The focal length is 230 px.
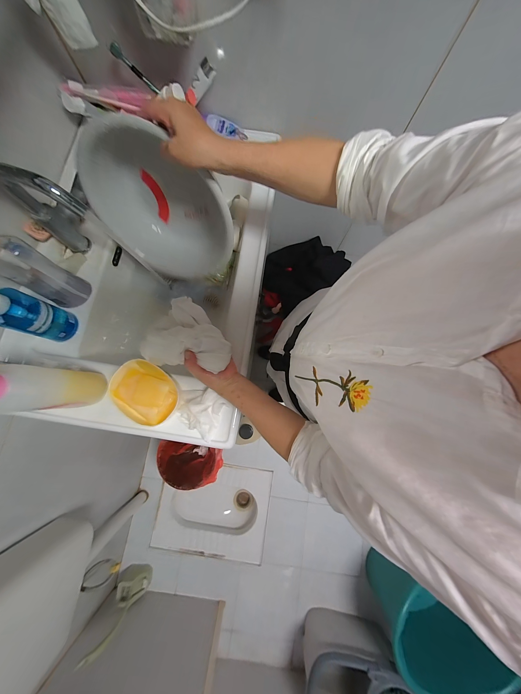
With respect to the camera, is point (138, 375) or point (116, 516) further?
point (116, 516)

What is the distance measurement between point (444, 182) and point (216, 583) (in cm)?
177.6

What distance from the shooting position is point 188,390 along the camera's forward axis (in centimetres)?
47.9

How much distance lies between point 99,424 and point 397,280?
56.4cm

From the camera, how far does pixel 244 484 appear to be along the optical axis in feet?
4.17

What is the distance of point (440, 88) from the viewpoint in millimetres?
468

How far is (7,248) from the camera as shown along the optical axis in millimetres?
372

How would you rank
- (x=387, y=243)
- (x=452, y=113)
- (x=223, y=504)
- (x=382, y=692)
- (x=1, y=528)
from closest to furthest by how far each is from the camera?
1. (x=387, y=243)
2. (x=452, y=113)
3. (x=1, y=528)
4. (x=382, y=692)
5. (x=223, y=504)

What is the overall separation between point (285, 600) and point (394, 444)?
1623 millimetres

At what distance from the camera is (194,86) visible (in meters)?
0.49

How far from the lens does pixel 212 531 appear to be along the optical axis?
4.063 ft

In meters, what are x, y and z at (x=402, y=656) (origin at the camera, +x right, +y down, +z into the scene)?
(0.528, 1.152, 0.845)

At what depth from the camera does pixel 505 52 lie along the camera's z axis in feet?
1.35

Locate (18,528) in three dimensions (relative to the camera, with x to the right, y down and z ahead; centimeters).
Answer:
(-81.9, 61.7, 77.1)

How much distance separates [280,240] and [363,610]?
6.028ft

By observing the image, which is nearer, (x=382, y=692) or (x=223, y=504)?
(x=382, y=692)

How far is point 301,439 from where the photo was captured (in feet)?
1.15

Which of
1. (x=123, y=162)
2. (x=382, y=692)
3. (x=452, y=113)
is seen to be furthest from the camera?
(x=382, y=692)

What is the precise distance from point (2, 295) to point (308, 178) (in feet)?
1.70

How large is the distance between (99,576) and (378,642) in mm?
1219

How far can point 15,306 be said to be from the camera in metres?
0.40

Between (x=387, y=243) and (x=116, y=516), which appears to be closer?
(x=387, y=243)

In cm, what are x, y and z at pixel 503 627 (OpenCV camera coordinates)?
(14.8, 17.0, 13.8)
